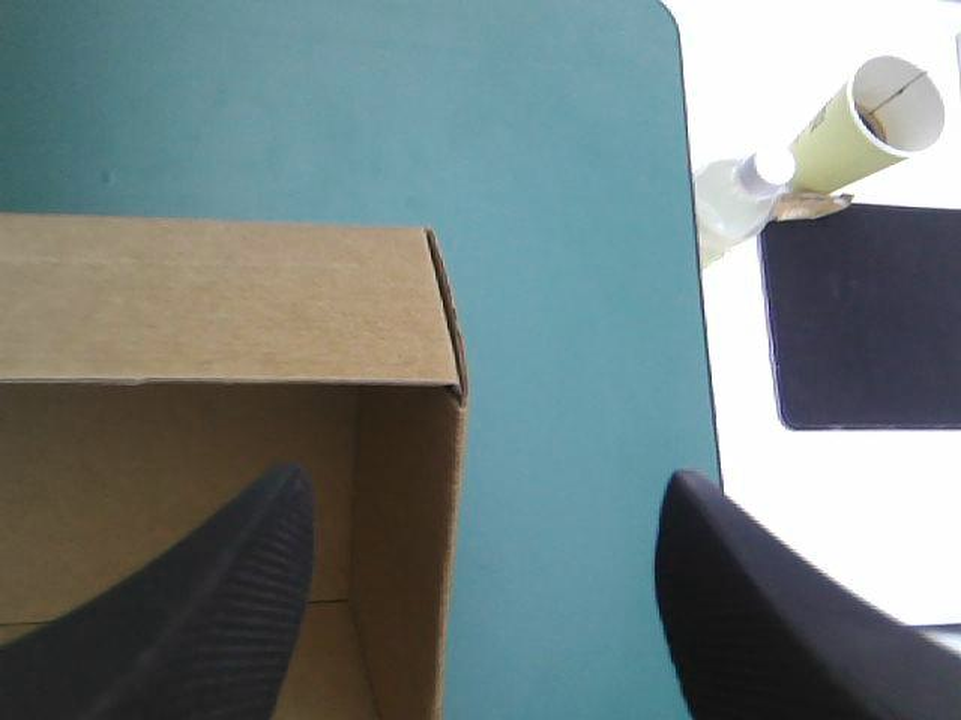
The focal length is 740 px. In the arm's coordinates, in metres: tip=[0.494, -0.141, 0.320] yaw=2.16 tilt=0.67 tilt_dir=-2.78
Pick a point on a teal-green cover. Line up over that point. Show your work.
Teal-green cover: at (515, 126)
Spot straight below the gripper: (389, 533)
Gap right in the image ≈ 0.060 m
Gap up in the image ≈ 0.223 m
Image right, in the arm's axes = (cos(yaw), sin(yaw)) = (cos(2.16), sin(2.16)) = (-0.556, 0.831)
Image up, in the arm's axes = (-sin(yaw), cos(yaw)) = (-0.831, -0.556)
Move = gap right * image right + gap up * image up = 0.060 * (-0.556, 0.831) + 0.223 * (-0.831, -0.556) = (-0.219, -0.074) m
Target = tip + move = (0.494, -0.141) + (-0.219, -0.074) = (0.275, -0.215) m
Length of the move = sqrt((-0.219)^2 + (-0.074)^2) = 0.231 m
Lined up already (within 0.02 m)? 0.231 >= 0.02, so no
